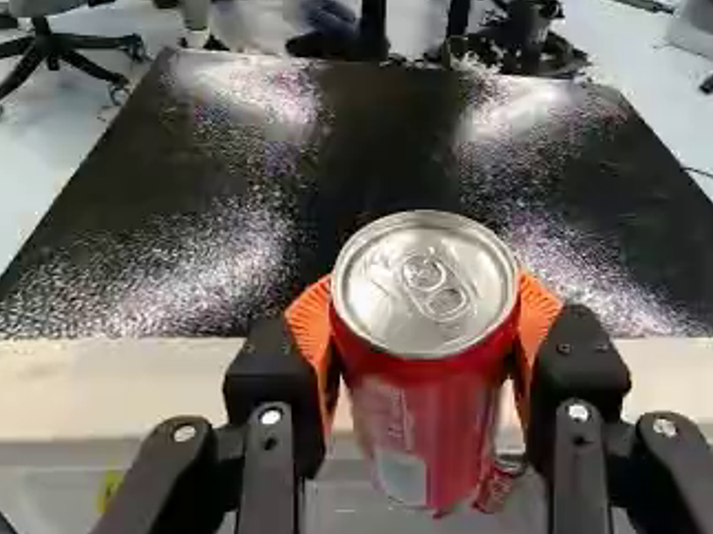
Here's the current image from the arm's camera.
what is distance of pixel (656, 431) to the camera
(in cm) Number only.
12.0
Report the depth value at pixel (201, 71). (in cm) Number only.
46.9
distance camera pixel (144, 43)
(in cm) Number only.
231.1
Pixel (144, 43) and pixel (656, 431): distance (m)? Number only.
2.605
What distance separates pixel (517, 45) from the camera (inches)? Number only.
86.3
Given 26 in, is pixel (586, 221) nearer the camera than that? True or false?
true
